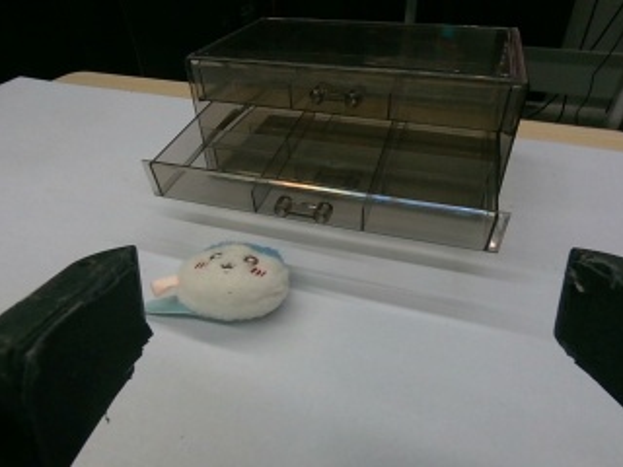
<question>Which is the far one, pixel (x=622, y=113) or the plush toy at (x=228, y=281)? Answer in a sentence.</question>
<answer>Between pixel (x=622, y=113) and the plush toy at (x=228, y=281), the greater distance from the camera belongs to pixel (x=622, y=113).</answer>
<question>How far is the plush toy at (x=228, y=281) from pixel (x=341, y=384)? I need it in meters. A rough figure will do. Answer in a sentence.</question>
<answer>Going straight from the plush toy at (x=228, y=281) to pixel (x=341, y=384) covers 0.08 meters.</answer>
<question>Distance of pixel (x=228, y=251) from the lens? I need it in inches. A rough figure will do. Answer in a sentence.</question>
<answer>Pixel (x=228, y=251) sits 10 inches from the camera.</answer>
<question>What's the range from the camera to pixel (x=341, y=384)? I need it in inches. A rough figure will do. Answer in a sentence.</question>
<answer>The distance between the lens and pixel (x=341, y=384) is 9 inches.</answer>
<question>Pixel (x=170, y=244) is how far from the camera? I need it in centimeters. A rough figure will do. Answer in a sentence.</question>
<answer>Pixel (x=170, y=244) lies at roughly 31 centimeters from the camera.</answer>
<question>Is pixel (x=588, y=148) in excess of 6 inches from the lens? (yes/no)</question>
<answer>Yes.</answer>
